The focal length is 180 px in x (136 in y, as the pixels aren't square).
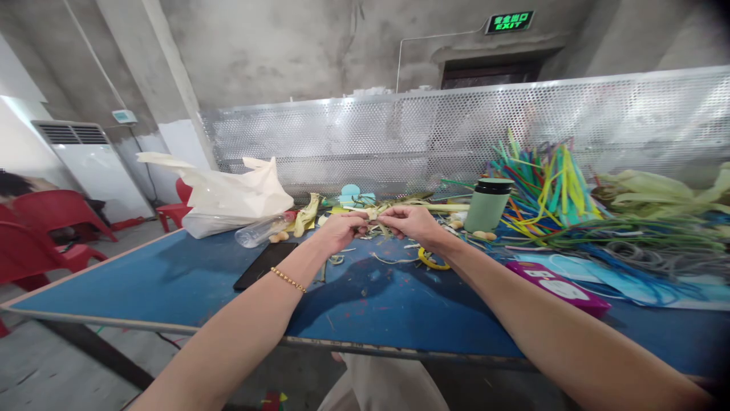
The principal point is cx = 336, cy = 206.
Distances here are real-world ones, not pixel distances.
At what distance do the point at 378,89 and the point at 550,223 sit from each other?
2.22m

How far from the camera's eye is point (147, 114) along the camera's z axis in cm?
213.8

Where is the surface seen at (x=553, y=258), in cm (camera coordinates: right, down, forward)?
(40.9, 13.1, 33.5)

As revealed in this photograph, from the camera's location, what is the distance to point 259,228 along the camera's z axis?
48.0cm

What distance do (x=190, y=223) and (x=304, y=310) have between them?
18.53 inches

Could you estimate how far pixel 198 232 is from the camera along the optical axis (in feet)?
1.68

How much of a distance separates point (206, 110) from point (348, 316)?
0.93m

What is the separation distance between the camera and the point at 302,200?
0.80 meters

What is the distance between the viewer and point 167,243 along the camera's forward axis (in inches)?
19.83

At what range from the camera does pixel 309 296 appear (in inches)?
11.32

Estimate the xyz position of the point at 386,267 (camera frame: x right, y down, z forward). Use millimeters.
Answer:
(98, 159, 352)

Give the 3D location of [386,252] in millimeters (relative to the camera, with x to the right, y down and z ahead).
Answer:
(112, 137, 403)

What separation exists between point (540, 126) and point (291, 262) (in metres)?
0.93

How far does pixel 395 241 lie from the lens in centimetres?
46.0

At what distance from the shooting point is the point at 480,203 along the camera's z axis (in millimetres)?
445

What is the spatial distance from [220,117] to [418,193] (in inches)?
32.93

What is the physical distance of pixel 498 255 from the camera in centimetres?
35.7

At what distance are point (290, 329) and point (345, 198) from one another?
1.754 ft
